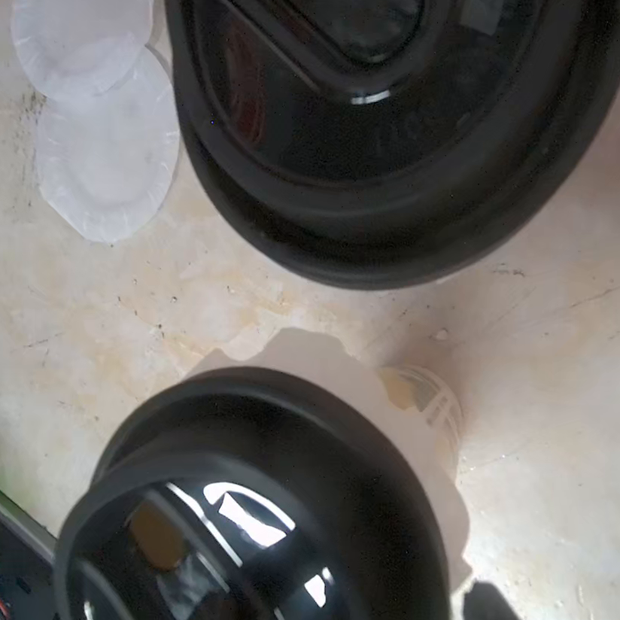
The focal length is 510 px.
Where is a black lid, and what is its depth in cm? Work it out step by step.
Pixel: (397, 83)
Edges: (175, 94), (613, 94)
Span in pixels = 613 - 175 = 438 px
True span: about 7.7 cm
Depth = focal length * true span / span in pixels = 510 * 7.7 / 438 = 9.0 cm
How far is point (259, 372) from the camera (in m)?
0.108
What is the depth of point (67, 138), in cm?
33.6
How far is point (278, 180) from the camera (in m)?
0.090
